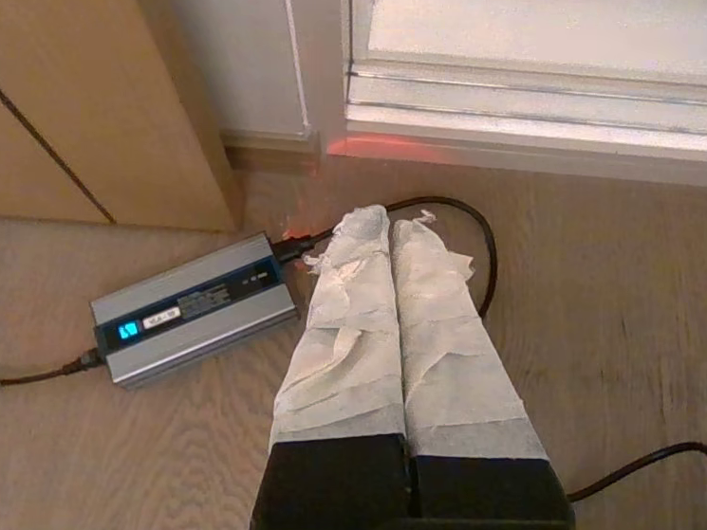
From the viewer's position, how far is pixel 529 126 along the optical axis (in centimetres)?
77.0

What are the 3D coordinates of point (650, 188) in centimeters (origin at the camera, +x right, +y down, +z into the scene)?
(38.5, -10.0, 82.0)

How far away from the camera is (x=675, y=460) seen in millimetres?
703

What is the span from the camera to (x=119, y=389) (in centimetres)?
72.2

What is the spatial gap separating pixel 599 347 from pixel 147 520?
556 mm

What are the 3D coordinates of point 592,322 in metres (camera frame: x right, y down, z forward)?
(0.286, 0.070, 0.756)

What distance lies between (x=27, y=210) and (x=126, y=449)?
0.32 m

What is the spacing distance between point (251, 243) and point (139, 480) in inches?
11.76

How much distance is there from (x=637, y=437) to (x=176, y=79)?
61.7 centimetres

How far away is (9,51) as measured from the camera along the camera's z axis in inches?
17.97

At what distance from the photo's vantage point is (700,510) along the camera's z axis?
2.248 feet

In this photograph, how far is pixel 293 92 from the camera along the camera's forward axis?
0.70m

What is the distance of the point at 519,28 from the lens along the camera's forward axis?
2.642 ft

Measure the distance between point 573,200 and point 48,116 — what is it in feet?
2.05

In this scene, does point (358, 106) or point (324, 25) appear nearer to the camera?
point (324, 25)

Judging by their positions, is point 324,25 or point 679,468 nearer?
point 324,25

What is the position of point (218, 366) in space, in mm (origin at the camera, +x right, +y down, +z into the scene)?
(-163, 121, 732)

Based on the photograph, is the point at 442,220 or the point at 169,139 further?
the point at 442,220

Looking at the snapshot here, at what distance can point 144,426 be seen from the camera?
27.87 inches

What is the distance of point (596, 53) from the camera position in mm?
793

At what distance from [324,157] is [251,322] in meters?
0.26
